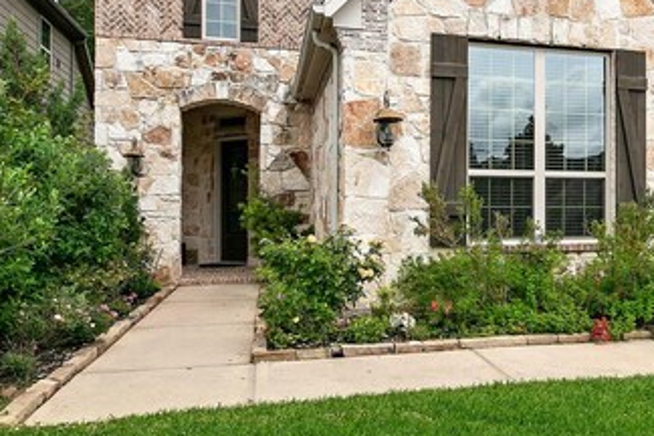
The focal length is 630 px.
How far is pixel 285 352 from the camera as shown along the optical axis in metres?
5.60

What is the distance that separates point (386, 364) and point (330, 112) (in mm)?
3328

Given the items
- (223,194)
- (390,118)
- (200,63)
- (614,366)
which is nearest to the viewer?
(614,366)

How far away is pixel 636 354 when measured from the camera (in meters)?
5.25

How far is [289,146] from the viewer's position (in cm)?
1063

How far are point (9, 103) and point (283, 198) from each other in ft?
13.0

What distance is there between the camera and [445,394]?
4.37 metres

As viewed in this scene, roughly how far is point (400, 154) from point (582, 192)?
2.09m

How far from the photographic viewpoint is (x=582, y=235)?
21.6ft

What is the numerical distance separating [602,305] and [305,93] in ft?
18.3

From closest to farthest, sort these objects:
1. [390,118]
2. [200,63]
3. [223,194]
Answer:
[390,118] → [200,63] → [223,194]

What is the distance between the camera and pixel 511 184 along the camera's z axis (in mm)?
6489

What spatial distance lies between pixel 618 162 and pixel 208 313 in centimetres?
495

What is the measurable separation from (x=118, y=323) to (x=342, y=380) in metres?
3.12

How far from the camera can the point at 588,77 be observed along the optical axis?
255 inches

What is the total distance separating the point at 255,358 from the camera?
221 inches

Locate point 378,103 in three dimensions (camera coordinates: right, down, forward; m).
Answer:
(0.52, -1.14, 6.24)

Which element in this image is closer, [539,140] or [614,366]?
[614,366]

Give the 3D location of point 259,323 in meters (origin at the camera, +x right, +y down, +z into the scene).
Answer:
(-0.62, 1.04, 6.77)

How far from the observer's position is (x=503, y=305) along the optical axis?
5.98 m

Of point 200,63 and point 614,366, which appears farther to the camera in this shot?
point 200,63

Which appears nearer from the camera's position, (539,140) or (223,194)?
(539,140)

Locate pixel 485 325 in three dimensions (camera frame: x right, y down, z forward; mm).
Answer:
(1491, 1006, 5877)
